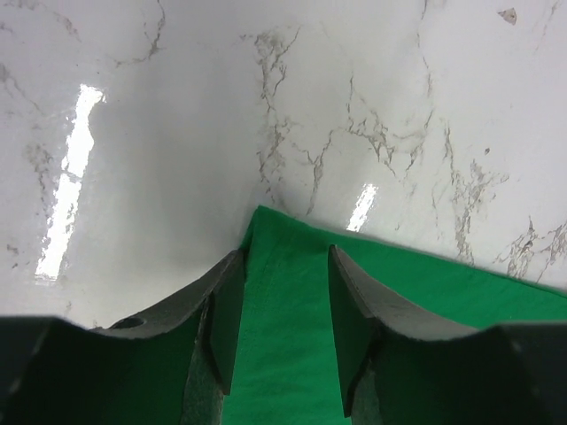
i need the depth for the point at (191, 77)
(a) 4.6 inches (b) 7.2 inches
a
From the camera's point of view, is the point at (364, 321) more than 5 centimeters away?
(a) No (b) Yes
b
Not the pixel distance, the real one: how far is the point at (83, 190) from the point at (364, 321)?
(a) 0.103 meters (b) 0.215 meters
a
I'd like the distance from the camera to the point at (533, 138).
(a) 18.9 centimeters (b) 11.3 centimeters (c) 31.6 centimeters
a
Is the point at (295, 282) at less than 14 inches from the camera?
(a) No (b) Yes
b
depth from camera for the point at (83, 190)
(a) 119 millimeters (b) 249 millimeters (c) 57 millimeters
a
